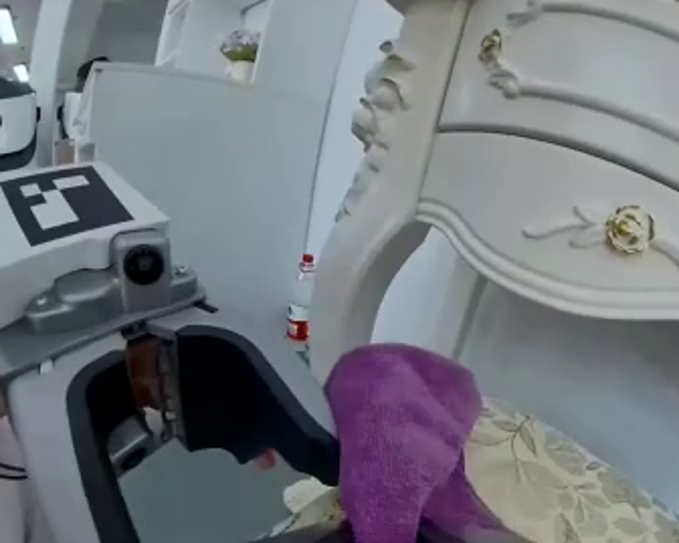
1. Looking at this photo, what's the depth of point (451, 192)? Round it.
About 23 centimeters.
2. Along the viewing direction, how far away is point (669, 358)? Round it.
Depth: 35 centimeters.
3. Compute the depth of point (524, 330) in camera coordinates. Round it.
The depth is 55 centimeters.
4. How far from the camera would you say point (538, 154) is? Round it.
Looks like 17 centimeters.
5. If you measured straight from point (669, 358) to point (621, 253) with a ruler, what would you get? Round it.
roughly 50 centimeters
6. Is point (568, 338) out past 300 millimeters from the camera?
Yes
